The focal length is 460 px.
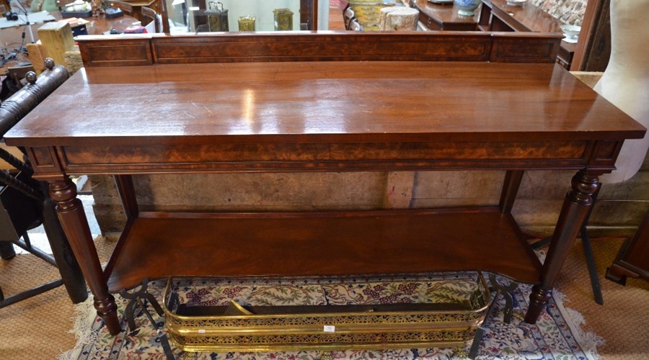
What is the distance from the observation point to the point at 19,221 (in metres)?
1.62

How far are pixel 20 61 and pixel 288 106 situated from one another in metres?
4.01

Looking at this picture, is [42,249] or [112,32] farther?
[112,32]

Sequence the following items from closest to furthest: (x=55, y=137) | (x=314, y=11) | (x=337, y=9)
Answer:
(x=55, y=137) < (x=314, y=11) < (x=337, y=9)

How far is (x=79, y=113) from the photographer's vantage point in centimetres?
129

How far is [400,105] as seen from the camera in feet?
4.44

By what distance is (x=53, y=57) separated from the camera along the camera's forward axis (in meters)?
1.91

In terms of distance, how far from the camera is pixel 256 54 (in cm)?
169

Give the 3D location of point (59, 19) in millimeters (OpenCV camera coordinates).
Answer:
(-2817, -1713, 4926)

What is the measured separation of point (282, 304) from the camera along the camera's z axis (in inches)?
74.2

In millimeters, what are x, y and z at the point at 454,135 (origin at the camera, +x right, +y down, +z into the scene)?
(340, -118, 1211)

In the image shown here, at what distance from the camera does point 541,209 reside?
216 cm

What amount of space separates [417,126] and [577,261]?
4.54ft

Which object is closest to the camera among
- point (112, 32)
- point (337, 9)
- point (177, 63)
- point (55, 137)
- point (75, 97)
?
point (55, 137)

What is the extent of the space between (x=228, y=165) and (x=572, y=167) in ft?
3.22

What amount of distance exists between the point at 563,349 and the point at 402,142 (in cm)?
111

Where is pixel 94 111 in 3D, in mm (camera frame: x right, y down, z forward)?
(-641, -190, 1293)

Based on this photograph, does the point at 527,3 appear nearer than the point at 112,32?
No

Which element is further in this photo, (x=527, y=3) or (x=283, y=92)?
(x=527, y=3)

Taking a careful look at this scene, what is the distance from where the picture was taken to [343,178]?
2.00 meters

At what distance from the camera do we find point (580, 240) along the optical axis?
226cm

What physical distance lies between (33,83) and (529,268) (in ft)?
6.13

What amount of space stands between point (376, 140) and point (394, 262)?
73 centimetres
